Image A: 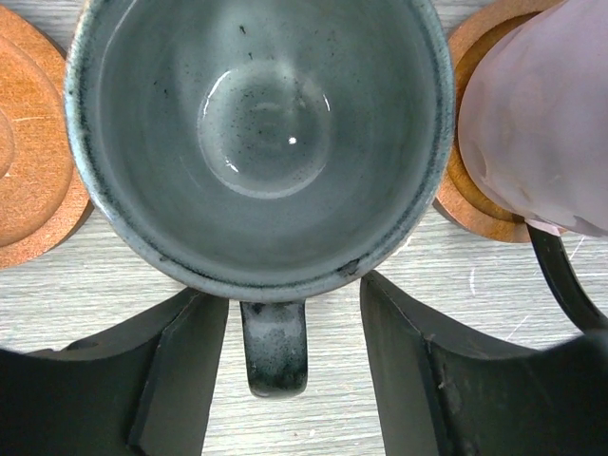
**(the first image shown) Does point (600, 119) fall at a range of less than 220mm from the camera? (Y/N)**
Y

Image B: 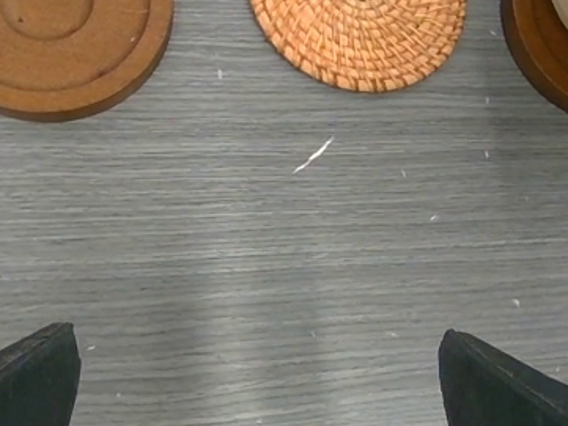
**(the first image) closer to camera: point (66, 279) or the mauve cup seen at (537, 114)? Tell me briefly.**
The mauve cup seen at (537, 114) is closest.

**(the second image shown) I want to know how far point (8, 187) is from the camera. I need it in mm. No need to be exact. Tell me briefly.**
Approximately 254mm.

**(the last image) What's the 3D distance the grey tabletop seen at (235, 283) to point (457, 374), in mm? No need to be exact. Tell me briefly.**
approx 140mm

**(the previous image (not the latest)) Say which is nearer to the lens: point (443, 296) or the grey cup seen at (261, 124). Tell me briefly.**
The grey cup seen at (261, 124) is closer to the camera.

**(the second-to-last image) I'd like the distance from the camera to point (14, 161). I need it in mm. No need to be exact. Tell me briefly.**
I'd say 151mm.

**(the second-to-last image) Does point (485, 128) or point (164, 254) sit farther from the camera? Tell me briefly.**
Point (485, 128) sits farther back.

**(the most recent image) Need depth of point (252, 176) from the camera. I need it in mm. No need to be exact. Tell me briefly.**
About 274mm.

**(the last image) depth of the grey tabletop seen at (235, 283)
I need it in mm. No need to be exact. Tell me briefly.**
Its depth is about 261mm.

